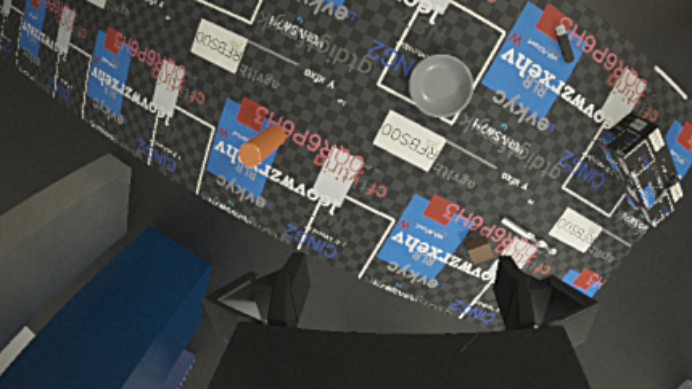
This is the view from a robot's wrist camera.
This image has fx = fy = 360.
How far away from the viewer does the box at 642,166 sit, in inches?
The box at 642,166 sits about 13.1 inches away.
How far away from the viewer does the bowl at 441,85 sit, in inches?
The bowl at 441,85 sits about 16.4 inches away.
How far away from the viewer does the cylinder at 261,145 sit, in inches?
The cylinder at 261,145 sits about 16.5 inches away.
